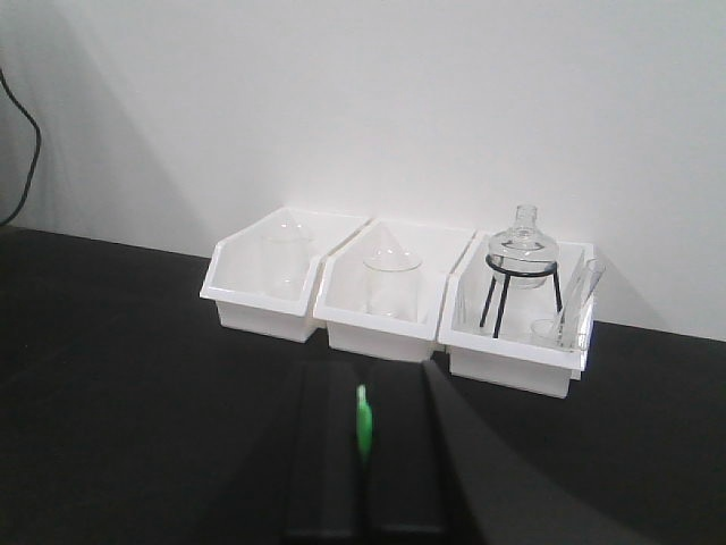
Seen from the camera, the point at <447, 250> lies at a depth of 82.1 centimetres.
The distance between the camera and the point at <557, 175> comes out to 74.9 centimetres.
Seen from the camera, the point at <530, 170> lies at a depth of 76.0 centimetres.
